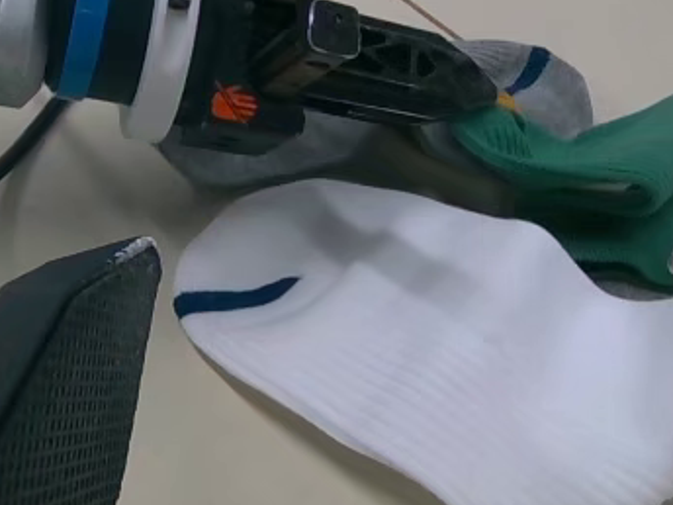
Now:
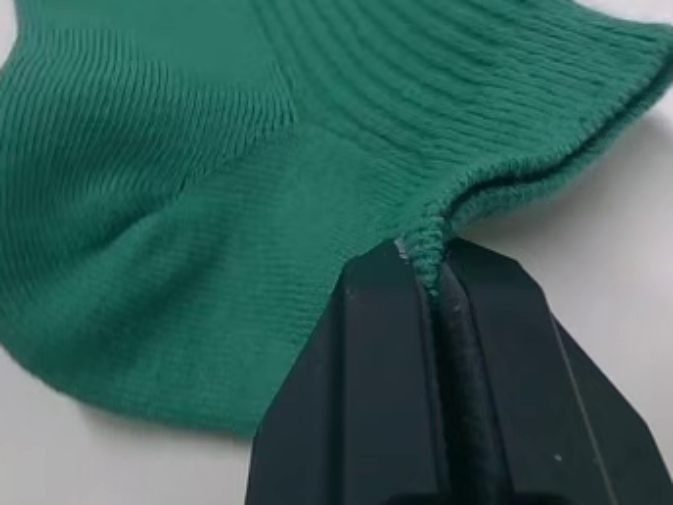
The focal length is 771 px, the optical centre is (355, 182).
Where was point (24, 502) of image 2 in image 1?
out of view
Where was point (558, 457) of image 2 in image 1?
on the gripper
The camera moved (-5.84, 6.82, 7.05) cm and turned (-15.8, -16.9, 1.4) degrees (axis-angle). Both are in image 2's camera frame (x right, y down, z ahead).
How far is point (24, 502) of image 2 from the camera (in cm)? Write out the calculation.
Same point in image 1: out of view, so can't triangulate
Estimated depth ≈ 10.3 cm
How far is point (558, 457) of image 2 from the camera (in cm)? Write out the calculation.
Same point in image 1: it moves with the camera, so can't triangulate
Estimated depth ≈ 6.1 cm
